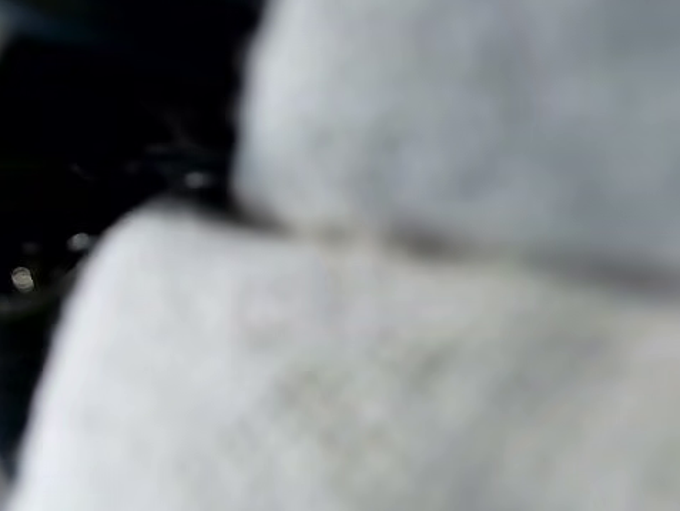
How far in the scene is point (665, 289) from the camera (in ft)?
0.174

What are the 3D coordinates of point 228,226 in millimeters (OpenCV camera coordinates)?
(-16, -4, 62)

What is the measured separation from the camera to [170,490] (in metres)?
0.048

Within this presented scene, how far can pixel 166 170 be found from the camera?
0.209ft

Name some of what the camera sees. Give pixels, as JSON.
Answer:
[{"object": "grey cushion", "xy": [502, 387]}]

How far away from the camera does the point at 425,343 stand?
0.177ft

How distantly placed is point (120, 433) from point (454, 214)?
0.164 feet

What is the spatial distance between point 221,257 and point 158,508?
0.031 meters

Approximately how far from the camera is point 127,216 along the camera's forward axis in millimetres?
66

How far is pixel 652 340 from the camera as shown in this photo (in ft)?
0.168

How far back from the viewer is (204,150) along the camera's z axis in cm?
6.3

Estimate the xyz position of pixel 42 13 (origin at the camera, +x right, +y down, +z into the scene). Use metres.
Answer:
(-0.033, -0.027, 0.047)

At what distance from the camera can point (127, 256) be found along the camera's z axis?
6.1cm

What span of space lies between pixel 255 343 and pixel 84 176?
36 mm

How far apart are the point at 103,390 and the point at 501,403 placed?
49mm
